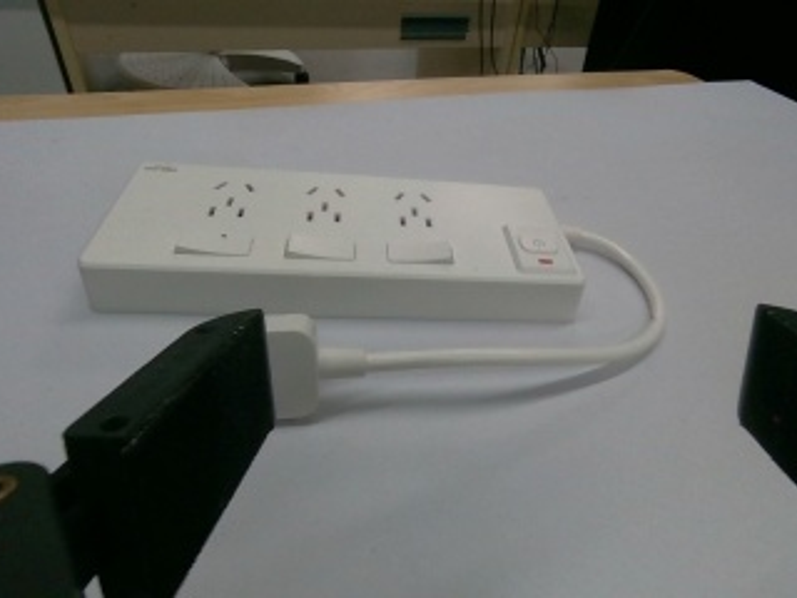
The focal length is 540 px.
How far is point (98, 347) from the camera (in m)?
0.210
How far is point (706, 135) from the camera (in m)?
0.490
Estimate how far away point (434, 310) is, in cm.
24.6
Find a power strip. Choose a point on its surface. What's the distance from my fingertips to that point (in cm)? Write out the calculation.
Where the fingertips would meet: at (494, 335), depth: about 11.4 cm
Power strip: at (222, 240), depth: about 23.0 cm
Forward = object depth - fingertip depth = 23.0 - 11.4 = 11.6 cm
Right of the fingertips: about -10.6 cm
Down from the fingertips: about -3.3 cm
Straight-line distance = sqrt(forward^2 + right^2 + down^2) = sqrt(11.6^2 + (-10.6)^2 + (-3.3)^2) = 16.1 cm
